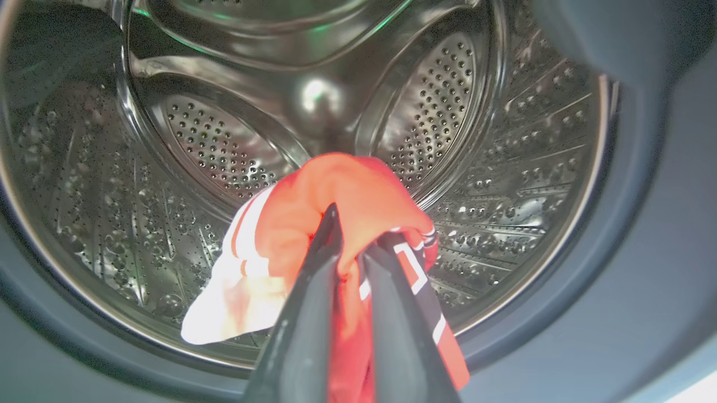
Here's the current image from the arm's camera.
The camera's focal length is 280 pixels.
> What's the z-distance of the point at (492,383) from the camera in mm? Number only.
195
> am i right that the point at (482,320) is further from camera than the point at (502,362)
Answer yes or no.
Yes
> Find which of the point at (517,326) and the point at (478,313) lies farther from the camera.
point at (478,313)
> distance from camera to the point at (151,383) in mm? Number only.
183
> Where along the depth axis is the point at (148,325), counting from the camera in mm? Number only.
203
